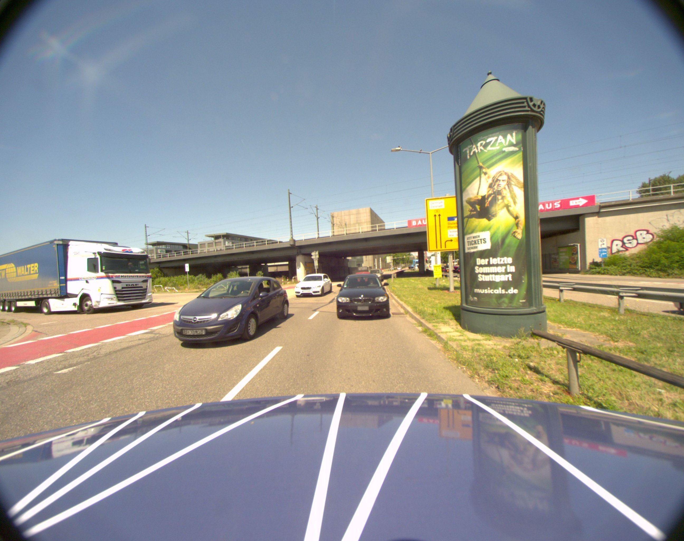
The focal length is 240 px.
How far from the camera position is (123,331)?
792cm

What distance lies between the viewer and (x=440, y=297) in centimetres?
1157

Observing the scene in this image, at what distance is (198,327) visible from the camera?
4812 mm

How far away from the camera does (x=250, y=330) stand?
5508mm

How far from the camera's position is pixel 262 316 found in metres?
6.25

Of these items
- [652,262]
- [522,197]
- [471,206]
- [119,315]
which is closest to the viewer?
[522,197]

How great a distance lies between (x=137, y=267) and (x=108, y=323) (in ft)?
20.8

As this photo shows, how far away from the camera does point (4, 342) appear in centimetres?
729

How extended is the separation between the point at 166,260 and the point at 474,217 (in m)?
67.9

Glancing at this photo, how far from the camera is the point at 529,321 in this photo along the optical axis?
14.1ft

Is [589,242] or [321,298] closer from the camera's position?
[321,298]

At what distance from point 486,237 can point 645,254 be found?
85.4ft

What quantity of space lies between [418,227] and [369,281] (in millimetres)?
23892

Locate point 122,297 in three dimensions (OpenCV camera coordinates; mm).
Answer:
(-11728, 1290, 12768)

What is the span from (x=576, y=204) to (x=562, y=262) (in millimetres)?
7205

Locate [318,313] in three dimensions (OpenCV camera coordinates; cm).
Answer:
(-100, 162, 978)

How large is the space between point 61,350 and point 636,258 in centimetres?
3660

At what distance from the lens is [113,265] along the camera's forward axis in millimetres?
14463

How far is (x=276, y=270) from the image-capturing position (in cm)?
7968

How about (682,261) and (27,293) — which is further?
(682,261)

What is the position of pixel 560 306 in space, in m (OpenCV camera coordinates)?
(7.54, 1.16, 8.32)

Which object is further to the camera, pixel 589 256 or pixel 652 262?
pixel 589 256

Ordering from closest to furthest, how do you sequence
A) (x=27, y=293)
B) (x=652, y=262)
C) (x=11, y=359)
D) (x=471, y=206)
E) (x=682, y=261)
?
1. (x=471, y=206)
2. (x=11, y=359)
3. (x=27, y=293)
4. (x=682, y=261)
5. (x=652, y=262)
